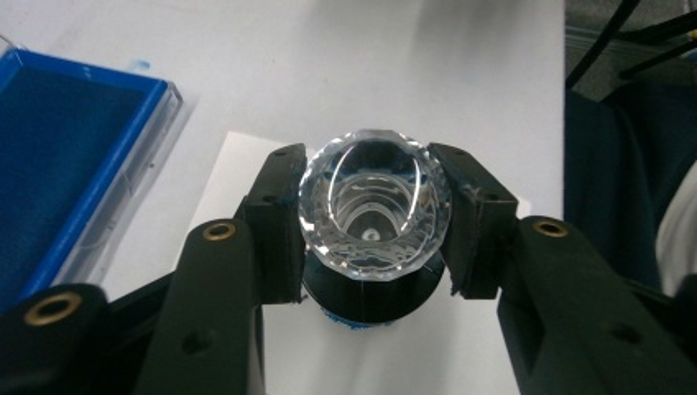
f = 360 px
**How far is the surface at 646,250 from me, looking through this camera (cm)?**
From the lens, the surface at 646,250 is about 20.7 centimeters away.

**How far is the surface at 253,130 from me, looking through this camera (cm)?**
From the lens, the surface at 253,130 is about 17.8 centimeters away.

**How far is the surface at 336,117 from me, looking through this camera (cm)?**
From the lens, the surface at 336,117 is about 18.2 centimeters away.

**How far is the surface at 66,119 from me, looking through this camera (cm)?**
From the lens, the surface at 66,119 is about 16.3 centimeters away.

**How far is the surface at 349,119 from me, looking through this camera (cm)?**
From the lens, the surface at 349,119 is about 18.1 centimeters away.

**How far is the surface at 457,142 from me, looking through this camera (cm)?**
From the lens, the surface at 457,142 is about 17.6 centimeters away.

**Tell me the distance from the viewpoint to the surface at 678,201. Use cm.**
Along the camera's viewing axis, the surface at 678,201 is 22.0 centimeters out.

